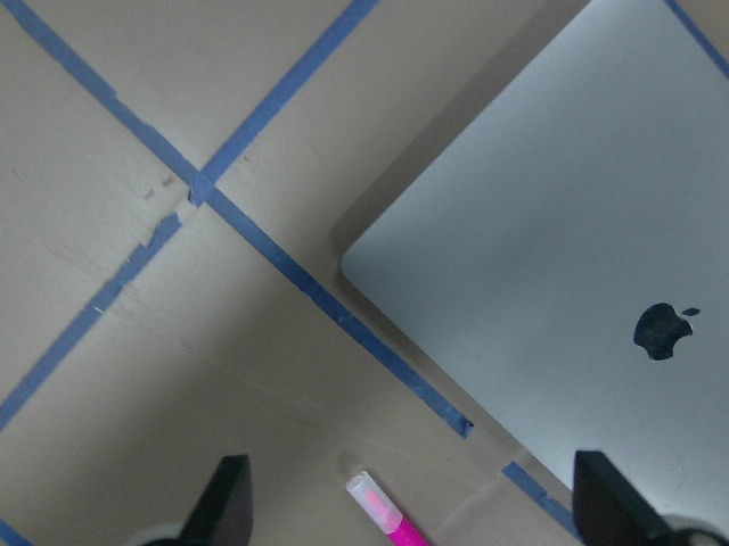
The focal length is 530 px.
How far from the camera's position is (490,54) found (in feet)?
0.92

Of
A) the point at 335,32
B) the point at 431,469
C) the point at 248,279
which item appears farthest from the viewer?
the point at 431,469

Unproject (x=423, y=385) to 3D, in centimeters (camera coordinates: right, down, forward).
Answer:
(3.3, 6.5, 31.0)

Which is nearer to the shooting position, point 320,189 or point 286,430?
point 320,189

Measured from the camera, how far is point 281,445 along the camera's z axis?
0.32 meters

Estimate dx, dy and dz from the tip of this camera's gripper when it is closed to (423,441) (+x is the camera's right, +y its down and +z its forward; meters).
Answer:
(0.021, 0.043, 0.156)

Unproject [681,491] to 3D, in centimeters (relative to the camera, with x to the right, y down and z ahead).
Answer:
(18.8, 13.0, 31.5)

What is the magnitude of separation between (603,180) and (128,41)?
0.26 meters

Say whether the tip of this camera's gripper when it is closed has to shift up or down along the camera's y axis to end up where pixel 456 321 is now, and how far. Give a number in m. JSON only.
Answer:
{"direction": "up", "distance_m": 0.032}

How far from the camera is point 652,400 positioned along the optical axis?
0.30 m

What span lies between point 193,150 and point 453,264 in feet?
0.51

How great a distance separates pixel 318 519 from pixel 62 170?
251mm

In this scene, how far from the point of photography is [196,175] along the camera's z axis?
0.947 feet

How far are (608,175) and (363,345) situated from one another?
0.534 ft

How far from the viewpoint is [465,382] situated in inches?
11.84

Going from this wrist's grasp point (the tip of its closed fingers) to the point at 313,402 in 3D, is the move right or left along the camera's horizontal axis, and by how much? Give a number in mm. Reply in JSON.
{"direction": "left", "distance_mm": 44}

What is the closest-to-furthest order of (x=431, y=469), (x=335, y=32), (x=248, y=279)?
(x=335, y=32), (x=248, y=279), (x=431, y=469)

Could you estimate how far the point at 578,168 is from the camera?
0.28m

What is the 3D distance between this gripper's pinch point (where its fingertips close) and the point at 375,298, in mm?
141

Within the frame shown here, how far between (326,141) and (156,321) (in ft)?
0.46

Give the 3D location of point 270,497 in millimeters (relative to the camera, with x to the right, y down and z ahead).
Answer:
(-59, 136, 322)

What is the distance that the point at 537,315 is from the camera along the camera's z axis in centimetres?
29.5

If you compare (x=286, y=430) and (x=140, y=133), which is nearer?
(x=140, y=133)

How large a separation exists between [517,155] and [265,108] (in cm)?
13.7

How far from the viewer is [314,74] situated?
0.28 metres

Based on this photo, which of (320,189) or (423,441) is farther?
(423,441)

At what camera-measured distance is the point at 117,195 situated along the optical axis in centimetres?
29.0
